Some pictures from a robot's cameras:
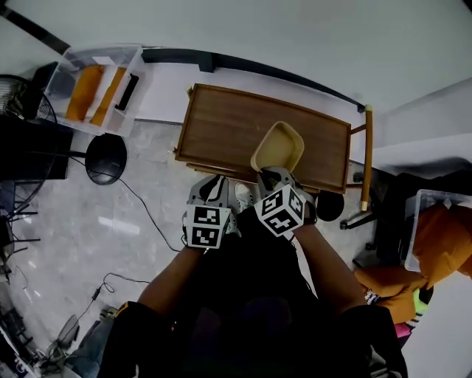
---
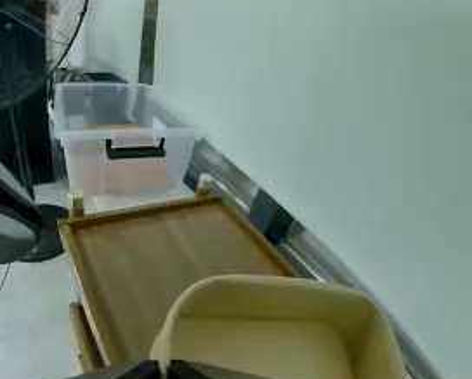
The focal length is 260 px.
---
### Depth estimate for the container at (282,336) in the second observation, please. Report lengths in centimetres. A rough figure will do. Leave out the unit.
15

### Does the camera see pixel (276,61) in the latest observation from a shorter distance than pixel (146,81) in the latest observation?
Yep.

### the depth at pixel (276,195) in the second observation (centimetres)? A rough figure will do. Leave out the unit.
66

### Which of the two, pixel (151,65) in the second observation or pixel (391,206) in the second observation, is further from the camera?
pixel (151,65) in the second observation

